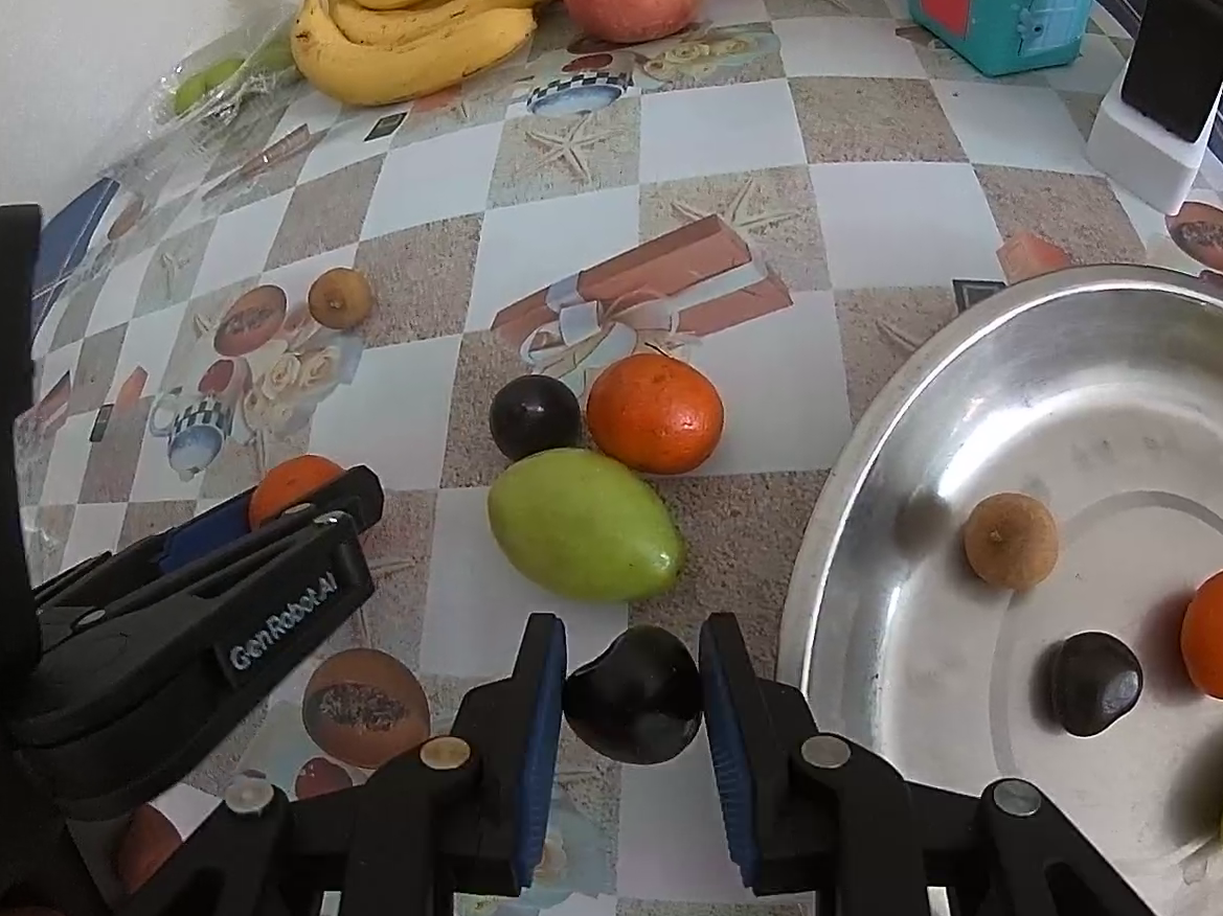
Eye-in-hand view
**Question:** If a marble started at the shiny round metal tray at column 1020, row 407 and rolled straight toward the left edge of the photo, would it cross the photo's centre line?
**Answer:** Yes.

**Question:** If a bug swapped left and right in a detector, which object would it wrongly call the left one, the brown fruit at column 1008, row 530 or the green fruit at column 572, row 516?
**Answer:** The brown fruit.

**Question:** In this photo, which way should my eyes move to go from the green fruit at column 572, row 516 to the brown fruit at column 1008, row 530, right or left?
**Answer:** Right.

